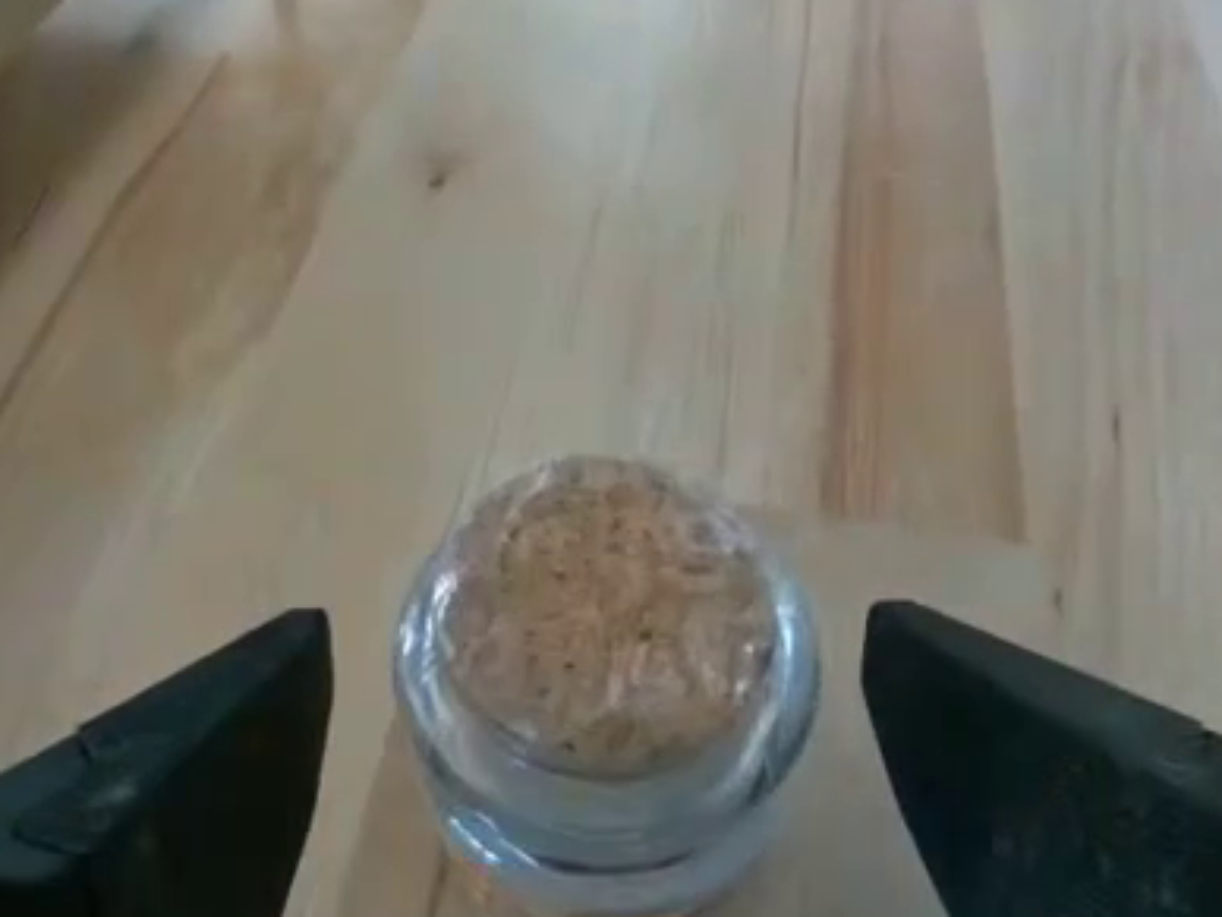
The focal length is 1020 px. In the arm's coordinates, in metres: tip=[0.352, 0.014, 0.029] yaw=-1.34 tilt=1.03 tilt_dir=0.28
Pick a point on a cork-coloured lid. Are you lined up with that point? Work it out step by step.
Cork-coloured lid: pixel (603, 622)
Going straight down, the gripper lands at: (589, 654)
Error right in the image ≈ 0.001 m
Error up in the image ≈ -0.010 m, after correcting for the viewing angle (in raw pixels, the point is above the landing spot)
Image right, in the arm's axes = (cos(yaw), sin(yaw)) = (cos(-1.34), sin(-1.34)) = (0.229, -0.973)
Image up, in the arm's axes = (-sin(yaw), cos(yaw)) = (0.973, 0.229)
Move = error right × image right + error up × image up = 0.001 × (0.229, -0.973) + (-0.010) × (0.973, 0.229) = (-0.010, -0.003) m
Goal = tip + move = (0.352, 0.014) + (-0.010, -0.003) = (0.342, 0.011) m
Length of the move = √((-0.010)² + (-0.003)²) = 0.010 m
Lined up (within 0.02 m)? 0.010 < 0.02, so yes
